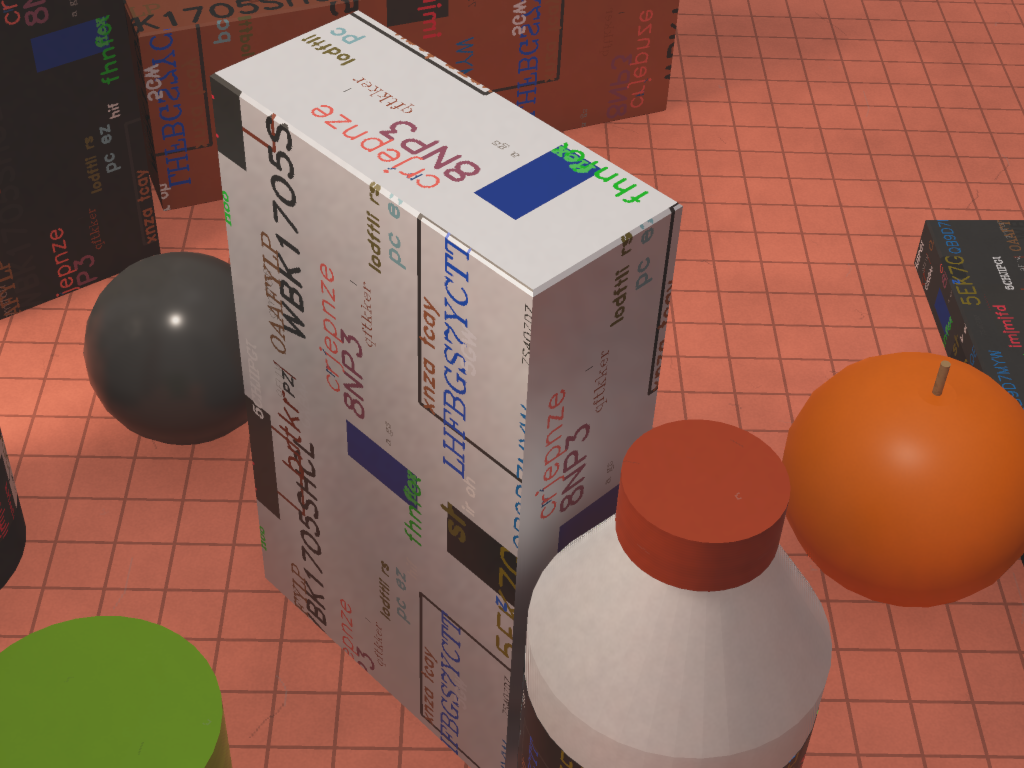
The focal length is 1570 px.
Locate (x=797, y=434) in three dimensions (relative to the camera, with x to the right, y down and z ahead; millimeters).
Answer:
(77, 14, 422)

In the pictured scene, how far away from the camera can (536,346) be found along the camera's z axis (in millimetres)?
287

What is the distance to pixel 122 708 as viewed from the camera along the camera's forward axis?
32.4 cm

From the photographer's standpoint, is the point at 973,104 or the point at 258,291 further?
the point at 973,104

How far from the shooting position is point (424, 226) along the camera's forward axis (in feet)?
0.958

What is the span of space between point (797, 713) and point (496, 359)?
8.6 cm

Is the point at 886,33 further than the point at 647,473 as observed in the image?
Yes

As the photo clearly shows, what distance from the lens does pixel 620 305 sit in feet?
0.988

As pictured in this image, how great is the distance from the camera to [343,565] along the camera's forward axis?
0.392m

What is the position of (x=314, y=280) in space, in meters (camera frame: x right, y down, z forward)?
(-0.042, -0.022, 0.333)

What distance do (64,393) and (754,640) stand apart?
0.907ft

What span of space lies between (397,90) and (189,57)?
21.8cm

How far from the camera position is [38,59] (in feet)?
1.518

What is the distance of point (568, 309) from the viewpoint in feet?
0.945

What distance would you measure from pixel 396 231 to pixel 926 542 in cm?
17.4

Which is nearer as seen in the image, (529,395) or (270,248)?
(529,395)

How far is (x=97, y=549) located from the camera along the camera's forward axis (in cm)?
44.2
